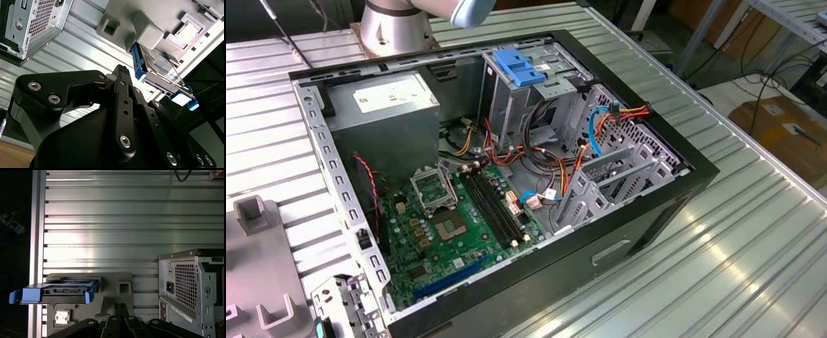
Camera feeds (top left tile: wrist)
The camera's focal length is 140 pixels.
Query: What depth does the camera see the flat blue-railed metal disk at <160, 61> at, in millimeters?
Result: It's about 269 millimeters away.
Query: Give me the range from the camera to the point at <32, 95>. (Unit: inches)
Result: That's 2.7 inches.
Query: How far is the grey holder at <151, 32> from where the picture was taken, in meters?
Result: Estimated at 0.181 meters.
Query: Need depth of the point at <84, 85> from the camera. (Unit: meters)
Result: Roughly 0.098 meters.
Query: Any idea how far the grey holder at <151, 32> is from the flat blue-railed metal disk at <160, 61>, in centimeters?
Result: Around 10.0 centimeters.
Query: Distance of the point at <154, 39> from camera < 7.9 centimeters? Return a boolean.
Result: False
